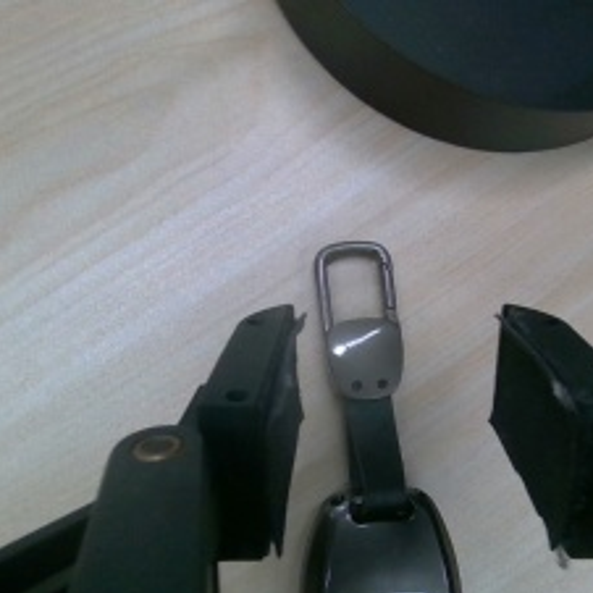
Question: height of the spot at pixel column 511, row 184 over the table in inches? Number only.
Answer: 0

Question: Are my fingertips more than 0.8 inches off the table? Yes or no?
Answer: Yes.

